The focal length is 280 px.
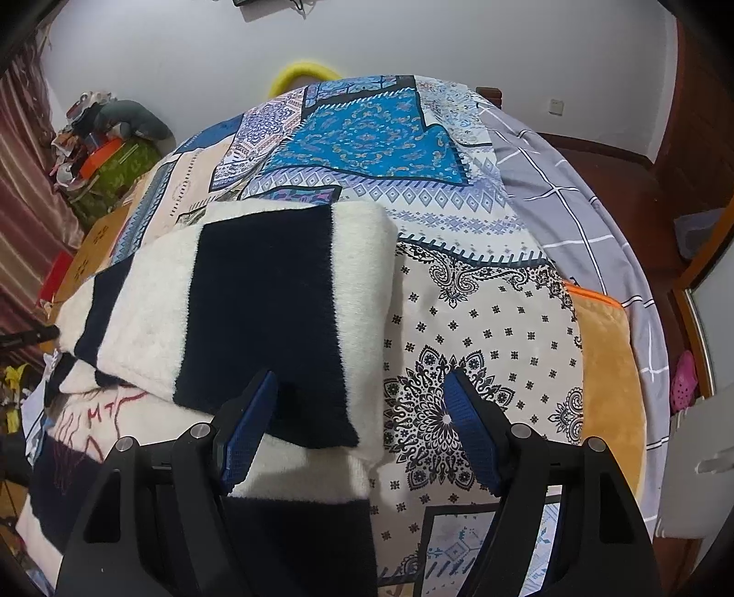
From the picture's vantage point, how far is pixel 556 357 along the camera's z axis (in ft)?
0.595

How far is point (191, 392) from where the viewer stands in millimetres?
129

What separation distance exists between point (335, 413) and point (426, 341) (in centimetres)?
9.5

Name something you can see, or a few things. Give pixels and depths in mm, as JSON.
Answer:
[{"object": "fluffy cream-and-navy striped sweater", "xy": [257, 312], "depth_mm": 150}, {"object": "patchwork bedspread", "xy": [482, 331], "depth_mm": 199}]

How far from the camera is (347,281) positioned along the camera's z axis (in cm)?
15.9

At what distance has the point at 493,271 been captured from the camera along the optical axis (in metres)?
0.229

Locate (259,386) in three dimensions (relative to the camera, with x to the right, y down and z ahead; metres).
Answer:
(-0.036, 0.030, 0.097)

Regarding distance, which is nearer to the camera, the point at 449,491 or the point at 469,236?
the point at 449,491

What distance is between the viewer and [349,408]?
0.433 ft

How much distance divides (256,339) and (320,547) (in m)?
0.115

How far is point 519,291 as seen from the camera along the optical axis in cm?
21.4

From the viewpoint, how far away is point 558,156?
0.311 meters

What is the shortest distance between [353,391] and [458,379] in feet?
0.180

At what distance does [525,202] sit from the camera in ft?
0.970

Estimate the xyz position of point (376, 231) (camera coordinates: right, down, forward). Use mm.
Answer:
(11, -47, 176)

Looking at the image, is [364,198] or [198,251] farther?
[364,198]

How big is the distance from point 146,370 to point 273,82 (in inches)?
55.86

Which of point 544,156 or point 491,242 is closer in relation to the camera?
point 491,242
